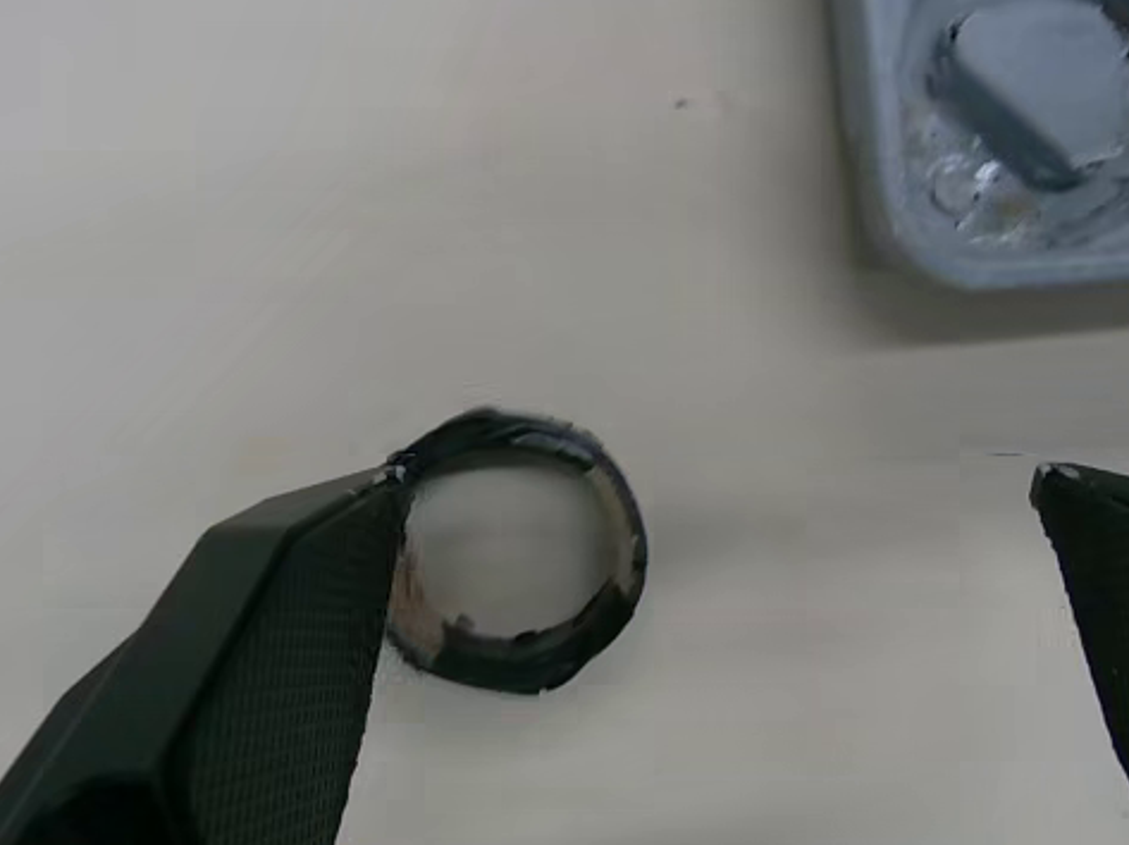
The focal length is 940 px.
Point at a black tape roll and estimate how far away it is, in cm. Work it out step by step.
Pixel: (535, 662)
Opposite edges: (511, 413), (520, 692)
Apparent span = sqrt((520 - 511)^2 + (692 - 413)^2) = 279 px
Real span ≈ 4.2 cm
Depth = focal length * real span / apparent span = 940 * 4.2 / 279 = 14.2 cm
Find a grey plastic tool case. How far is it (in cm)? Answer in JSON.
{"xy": [1127, 60], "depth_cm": 14.1}
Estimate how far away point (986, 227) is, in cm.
14.1
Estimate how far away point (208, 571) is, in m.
0.071
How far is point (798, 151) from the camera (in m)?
0.149
